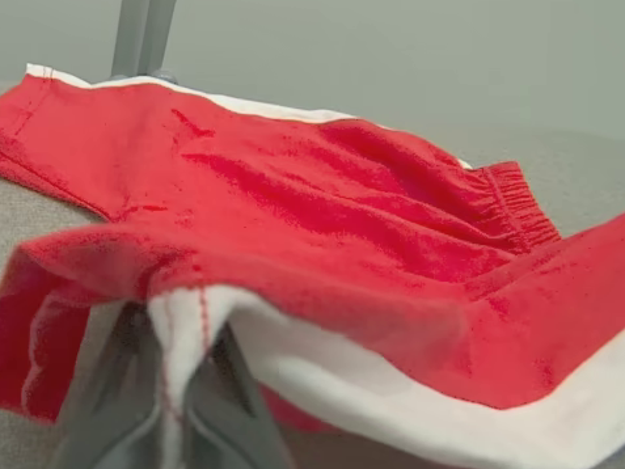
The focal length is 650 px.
1. What's the range from the camera to the surface at (68, 60)?
It's roughly 64.7 centimetres from the lens.
2. Which is farther from the spot the photo was taken from, the surface at (554, 216) or the surface at (296, 203)?
The surface at (554, 216), it's more distant.
3. In this picture, how far from the camera is the surface at (512, 109)?
I'd say 104.3 centimetres.
4. Tell me which of the surface at (547, 60) and the surface at (173, 138) is more distant from the lens.
The surface at (547, 60), by depth.
5. I'd like the distance from the camera to the surface at (391, 232).
I'd estimate 30.8 centimetres.
6. From the surface at (512, 109), how far is the surface at (391, 232)?
Looks like 79.7 centimetres.
